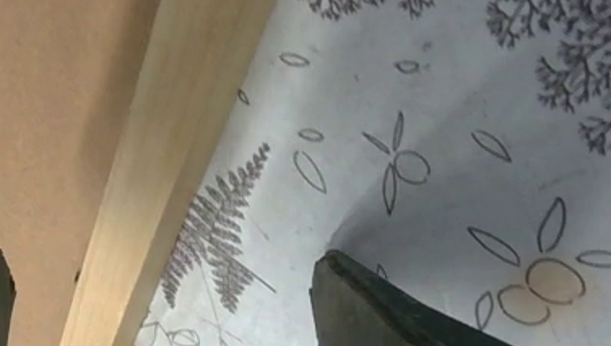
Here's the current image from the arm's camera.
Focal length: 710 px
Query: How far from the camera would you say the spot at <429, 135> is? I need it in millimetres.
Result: Approximately 132 millimetres.
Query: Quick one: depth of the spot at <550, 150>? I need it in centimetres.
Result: Approximately 12.4 centimetres.
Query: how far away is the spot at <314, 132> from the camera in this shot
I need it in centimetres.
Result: Approximately 14.1 centimetres.
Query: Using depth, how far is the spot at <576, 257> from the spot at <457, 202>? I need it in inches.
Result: Approximately 0.8 inches.
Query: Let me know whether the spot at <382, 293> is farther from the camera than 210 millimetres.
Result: No.
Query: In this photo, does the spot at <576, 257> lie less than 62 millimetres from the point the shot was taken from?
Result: No.
